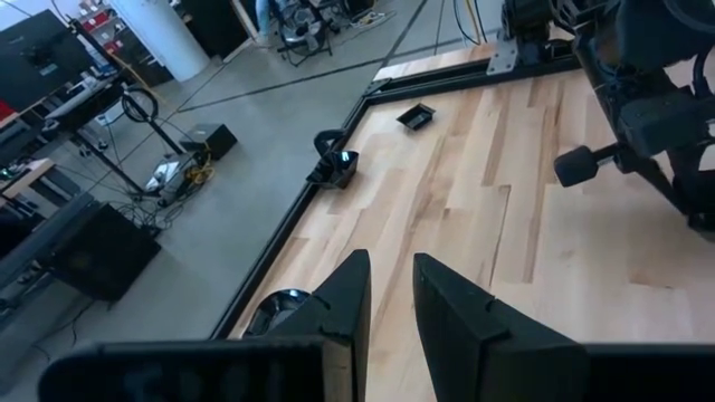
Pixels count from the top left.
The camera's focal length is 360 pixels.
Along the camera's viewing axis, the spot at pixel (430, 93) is 30.5 inches out.
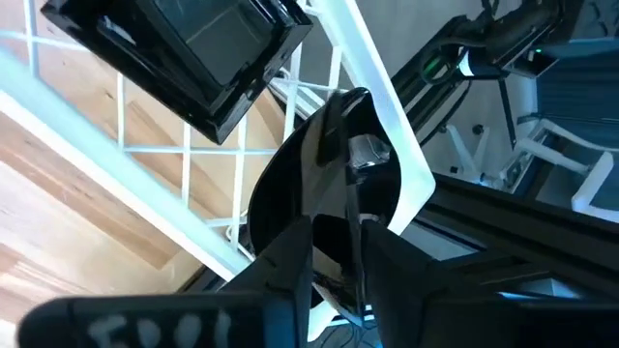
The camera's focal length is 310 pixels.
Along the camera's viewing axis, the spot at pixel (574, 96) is 78.5 inches out.
